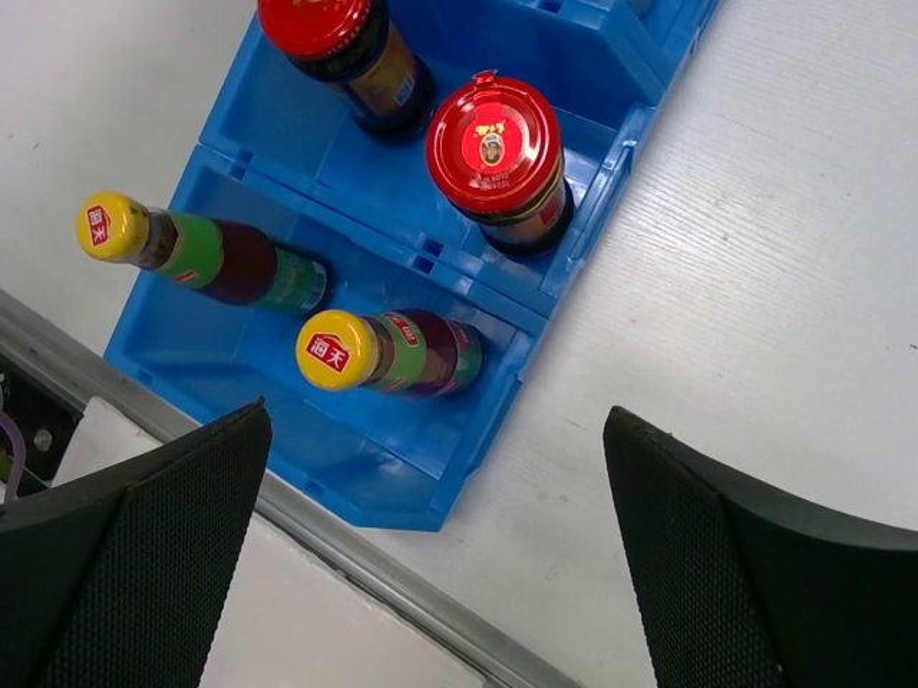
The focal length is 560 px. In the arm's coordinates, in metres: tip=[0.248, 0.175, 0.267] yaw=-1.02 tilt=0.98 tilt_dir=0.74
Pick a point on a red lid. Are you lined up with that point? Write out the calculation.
Red lid: pixel (310, 29)
Spot straight below the gripper: (550, 398)
Offset right in the picture ≈ -0.109 m
Offset up in the picture ≈ 0.199 m
Picture right, in the arm's axes = (cos(yaw), sin(yaw)) = (cos(-1.02), sin(-1.02)) = (0.523, -0.852)
Picture up, in the arm's axes = (-sin(yaw), cos(yaw)) = (0.852, 0.523)
Move = offset right · picture right + offset up · picture up = -0.109 · (0.523, -0.852) + 0.199 · (0.852, 0.523) = (0.113, 0.197) m
Target = tip + move = (0.248, 0.175) + (0.113, 0.197) = (0.361, 0.372) m
Distance to move = √(0.113² + 0.197²) = 0.227 m
Lined up (within 0.02 m)? 0.227 ≥ 0.02, so no
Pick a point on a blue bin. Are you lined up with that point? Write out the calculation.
Blue bin: pixel (396, 466)
Spot straight below the gripper: (550, 398)
Offset right in the picture ≈ -0.108 m
Offset up in the picture ≈ -0.050 m
Picture right, in the arm's axes = (cos(yaw), sin(yaw)) = (cos(-1.02), sin(-1.02)) = (0.523, -0.852)
Picture up, in the arm's axes = (-sin(yaw), cos(yaw)) = (0.852, 0.523)
Move = offset right · picture right + offset up · picture up = -0.108 · (0.523, -0.852) + (-0.050) · (0.852, 0.523) = (-0.099, 0.066) m
Target = tip + move = (0.248, 0.175) + (-0.099, 0.066) = (0.149, 0.241) m
Distance to move = √((-0.099)² + 0.066²) = 0.119 m
Lined up (within 0.02 m)? 0.119 ≥ 0.02, so no
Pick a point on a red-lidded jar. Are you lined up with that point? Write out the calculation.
Red-lidded jar: pixel (495, 149)
Spot straight below the gripper: (550, 398)
Offset right in the picture ≈ -0.009 m
Offset up in the picture ≈ 0.122 m
Picture right, in the arm's axes = (cos(yaw), sin(yaw)) = (cos(-1.02), sin(-1.02)) = (0.523, -0.852)
Picture up, in the arm's axes = (-sin(yaw), cos(yaw)) = (0.852, 0.523)
Move = offset right · picture right + offset up · picture up = -0.009 · (0.523, -0.852) + 0.122 · (0.852, 0.523) = (0.099, 0.071) m
Target = tip + move = (0.248, 0.175) + (0.099, 0.071) = (0.347, 0.246) m
Distance to move = √(0.099² + 0.071²) = 0.122 m
Lined up (within 0.02 m)? 0.122 ≥ 0.02, so no
